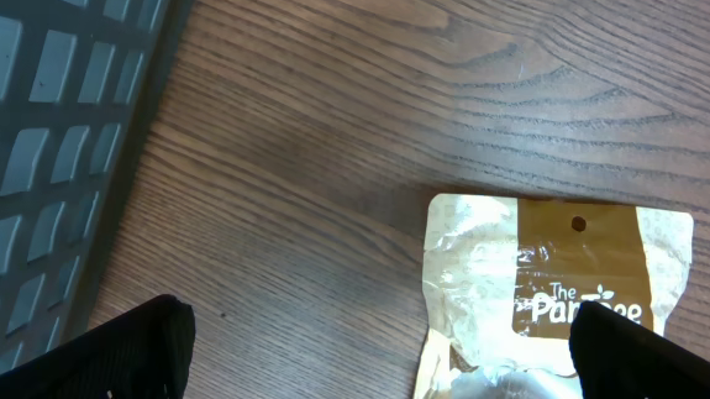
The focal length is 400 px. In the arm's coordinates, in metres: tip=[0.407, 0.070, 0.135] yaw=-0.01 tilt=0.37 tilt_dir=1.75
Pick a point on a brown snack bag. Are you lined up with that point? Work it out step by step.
Brown snack bag: at (527, 257)
Spot straight below the gripper: (392, 212)
Error right in the image ≈ 0.066 m
Error up in the image ≈ -0.012 m
Image right, in the arm's axes = (cos(yaw), sin(yaw)) = (cos(-0.01), sin(-0.01)) = (1.000, -0.010)
Image up, in the arm's axes = (-sin(yaw), cos(yaw)) = (0.010, 1.000)
Move = error right · image right + error up · image up = 0.066 · (1.000, -0.010) + (-0.012) · (0.010, 1.000) = (0.066, -0.013) m
Goal = tip + move = (0.407, 0.070) + (0.066, -0.013) = (0.473, 0.057) m
Distance to move = √(0.066² + (-0.013)²) = 0.067 m
Lined up (within 0.02 m)? 0.067 ≥ 0.02, so no
